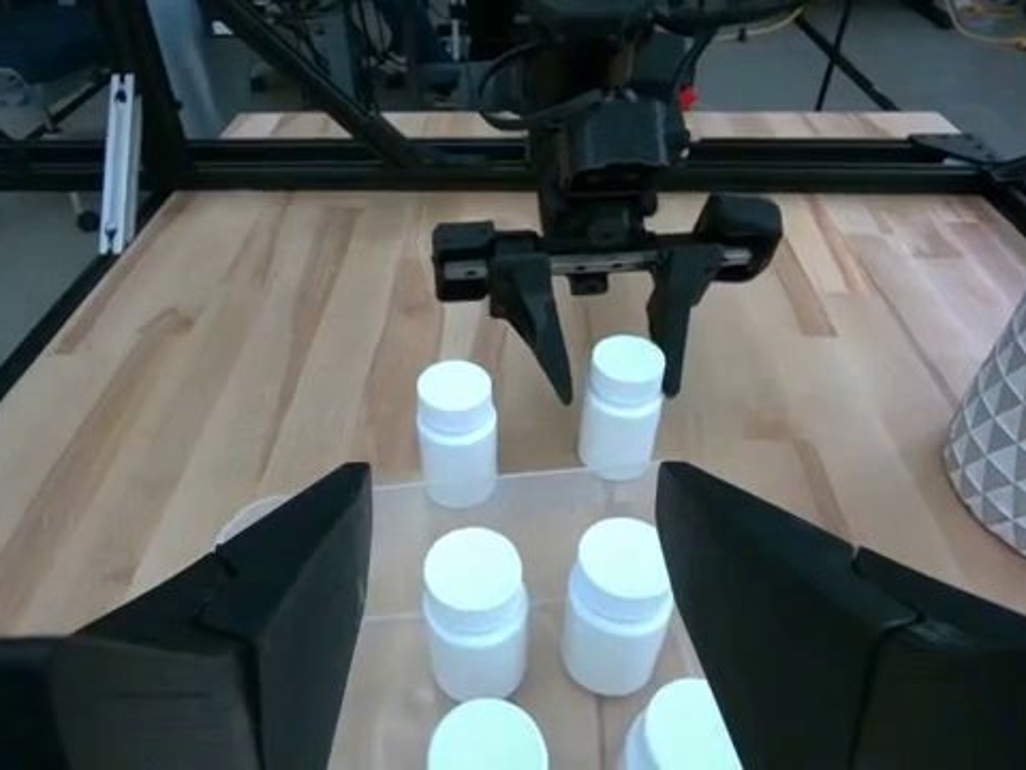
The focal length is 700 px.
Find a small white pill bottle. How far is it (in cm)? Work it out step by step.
Pixel: (456, 413)
Edges: (417, 434), (496, 434)
Size in pixels = 496 - 417 = 79 px
True size: about 3.8 cm
Distance = focal length * true size / size in pixels = 700 * 3.8 / 79 = 33.7 cm
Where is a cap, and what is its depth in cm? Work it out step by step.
Pixel: (484, 736)
Edges: (432, 734), (541, 734)
Size in pixels = 541 - 432 = 109 px
True size: about 3.3 cm
Distance = focal length * true size / size in pixels = 700 * 3.3 / 109 = 21.2 cm
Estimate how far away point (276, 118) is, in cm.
74.6
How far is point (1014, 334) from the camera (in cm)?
32.1
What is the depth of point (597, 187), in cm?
35.3
